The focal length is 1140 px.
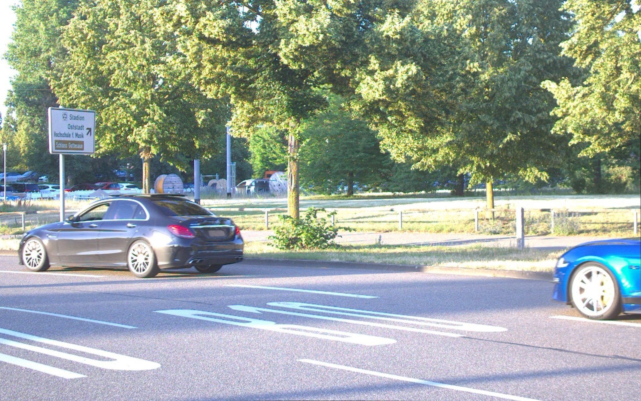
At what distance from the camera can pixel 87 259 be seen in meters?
20.6

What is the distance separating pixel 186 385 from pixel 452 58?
17930mm

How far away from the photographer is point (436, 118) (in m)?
26.7

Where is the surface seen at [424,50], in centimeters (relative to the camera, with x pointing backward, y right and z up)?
(-2531, 234, 320)

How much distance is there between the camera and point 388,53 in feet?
81.3

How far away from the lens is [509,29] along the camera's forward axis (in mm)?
30215

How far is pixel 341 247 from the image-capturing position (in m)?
25.5

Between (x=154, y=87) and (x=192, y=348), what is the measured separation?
27361 millimetres

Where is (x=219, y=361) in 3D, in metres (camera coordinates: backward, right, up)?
(-9.84, -0.85, -1.41)

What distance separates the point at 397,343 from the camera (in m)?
11.0

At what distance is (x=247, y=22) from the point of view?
79.1 feet

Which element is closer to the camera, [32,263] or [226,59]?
[32,263]

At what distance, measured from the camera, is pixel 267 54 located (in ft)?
84.1

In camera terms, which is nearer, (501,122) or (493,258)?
(493,258)

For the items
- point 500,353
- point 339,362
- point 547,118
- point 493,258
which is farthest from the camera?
point 547,118

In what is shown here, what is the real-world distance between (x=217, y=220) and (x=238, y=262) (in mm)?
784

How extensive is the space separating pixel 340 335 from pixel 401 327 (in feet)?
2.70

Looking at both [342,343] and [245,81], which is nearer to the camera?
[342,343]

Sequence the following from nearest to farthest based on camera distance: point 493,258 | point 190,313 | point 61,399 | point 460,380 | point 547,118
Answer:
point 61,399 → point 460,380 → point 190,313 → point 493,258 → point 547,118

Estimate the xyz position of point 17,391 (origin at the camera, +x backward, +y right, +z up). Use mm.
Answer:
(-8400, -2208, -1422)

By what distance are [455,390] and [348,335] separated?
315 cm

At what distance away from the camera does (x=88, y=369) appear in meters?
9.44

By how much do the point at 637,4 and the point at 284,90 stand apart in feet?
30.6
